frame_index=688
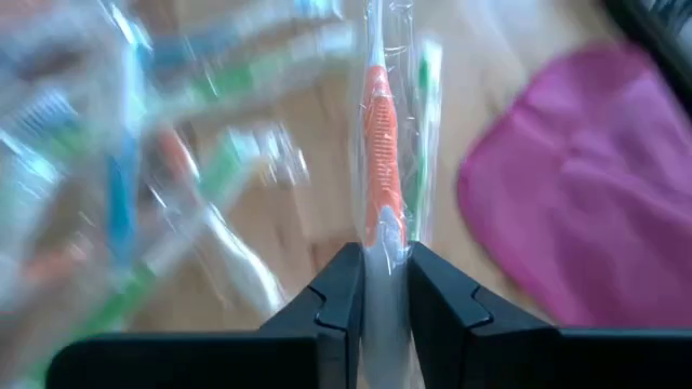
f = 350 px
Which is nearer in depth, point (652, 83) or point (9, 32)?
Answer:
point (9, 32)
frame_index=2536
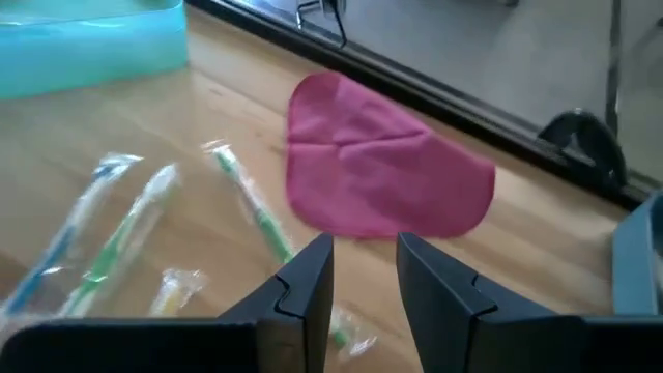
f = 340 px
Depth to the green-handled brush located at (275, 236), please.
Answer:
about 26.2 cm
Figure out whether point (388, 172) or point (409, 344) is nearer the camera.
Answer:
point (409, 344)
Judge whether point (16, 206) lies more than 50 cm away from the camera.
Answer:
no
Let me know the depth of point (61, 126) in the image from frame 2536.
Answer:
about 29.0 cm
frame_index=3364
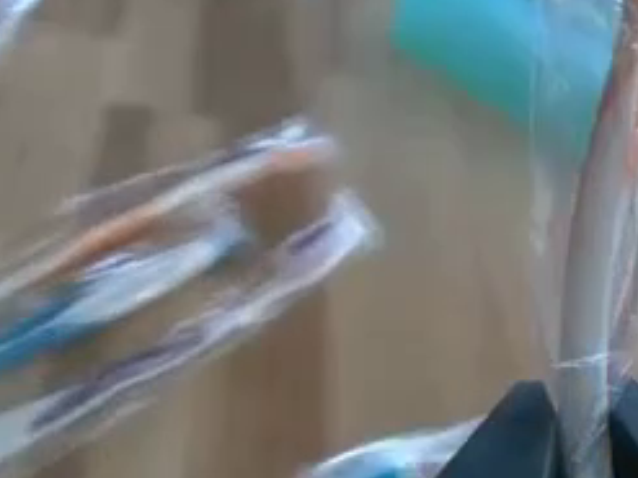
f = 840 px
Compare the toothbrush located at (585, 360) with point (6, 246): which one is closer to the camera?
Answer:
the toothbrush located at (585, 360)
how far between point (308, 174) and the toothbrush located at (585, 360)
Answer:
about 26.6 cm
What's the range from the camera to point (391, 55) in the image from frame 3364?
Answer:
about 42.6 cm
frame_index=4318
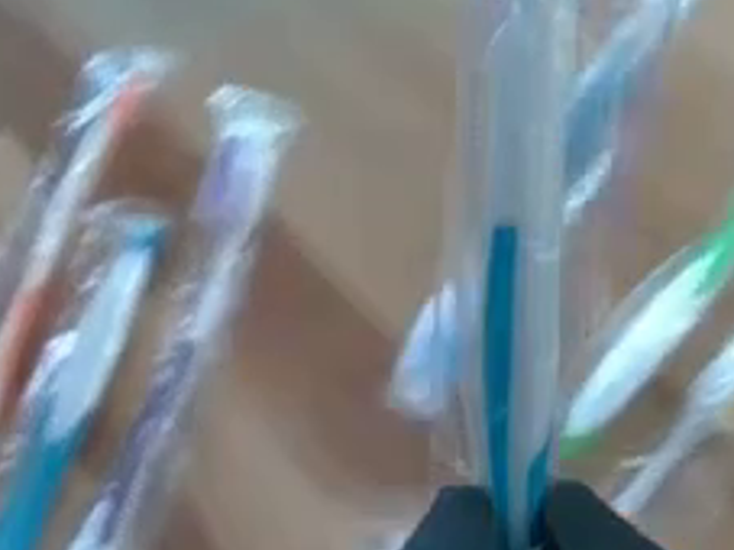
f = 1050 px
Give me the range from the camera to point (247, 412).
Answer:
about 28.7 cm
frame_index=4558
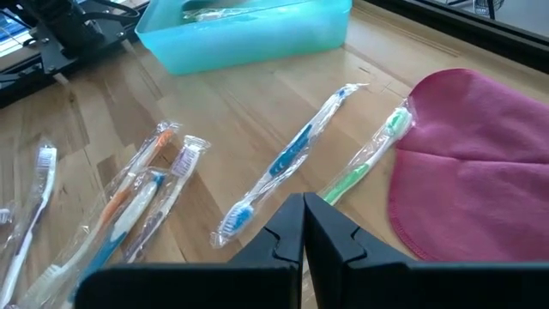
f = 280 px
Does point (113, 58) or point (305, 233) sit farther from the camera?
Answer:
point (113, 58)
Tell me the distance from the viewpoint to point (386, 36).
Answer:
about 34.1 cm
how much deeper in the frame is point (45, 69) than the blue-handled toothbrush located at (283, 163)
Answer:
about 14.8 cm
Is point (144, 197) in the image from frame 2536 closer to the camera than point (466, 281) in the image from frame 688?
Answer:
no
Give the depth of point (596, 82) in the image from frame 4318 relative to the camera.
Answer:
about 31.5 cm
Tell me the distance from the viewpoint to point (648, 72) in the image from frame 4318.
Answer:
about 31.6 cm
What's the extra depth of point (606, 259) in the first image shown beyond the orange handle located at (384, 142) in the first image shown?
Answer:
about 7.0 cm
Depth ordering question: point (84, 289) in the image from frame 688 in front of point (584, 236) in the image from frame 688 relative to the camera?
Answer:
yes
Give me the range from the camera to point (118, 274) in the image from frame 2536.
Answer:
about 22.8 cm
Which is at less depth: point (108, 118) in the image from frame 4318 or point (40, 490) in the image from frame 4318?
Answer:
point (40, 490) in the image from frame 4318
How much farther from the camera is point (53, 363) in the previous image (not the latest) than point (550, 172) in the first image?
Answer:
9.5 cm
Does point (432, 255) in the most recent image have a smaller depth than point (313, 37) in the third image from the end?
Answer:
yes
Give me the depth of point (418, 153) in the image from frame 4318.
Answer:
about 31.9 cm
